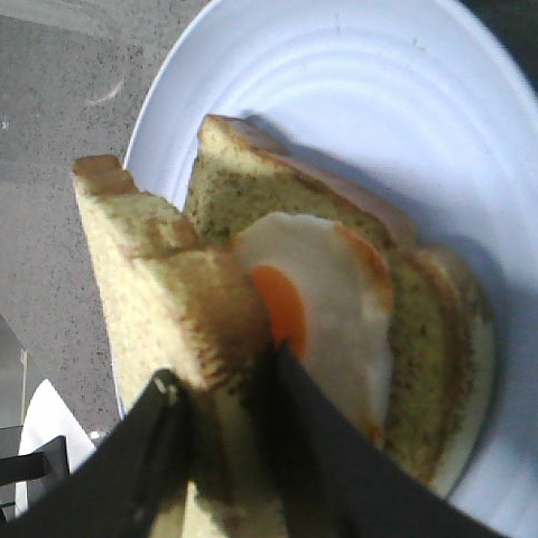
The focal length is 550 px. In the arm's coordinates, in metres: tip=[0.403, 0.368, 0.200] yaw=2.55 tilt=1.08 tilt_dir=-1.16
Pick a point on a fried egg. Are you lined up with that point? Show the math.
Fried egg: at (312, 308)
Going straight down, the gripper lands at: (383, 391)
Offset right in the picture: about -0.010 m
Offset up in the picture: about 0.021 m
Picture right, in the arm's axes = (cos(yaw), sin(yaw)) = (cos(2.55), sin(2.55)) = (-0.830, 0.558)
Picture up, in the arm's axes = (-sin(yaw), cos(yaw)) = (-0.558, -0.830)
Move = offset right * picture right + offset up * picture up = -0.010 * (-0.830, 0.558) + 0.021 * (-0.558, -0.830) = (-0.003, -0.023) m
New position = tip + move = (0.403, 0.368) + (-0.003, -0.023) = (0.400, 0.345) m
Length of the move = sqrt((-0.003)^2 + (-0.023)^2) = 0.023 m
Lined up (within 0.02 m)? 0.023 >= 0.02, so no
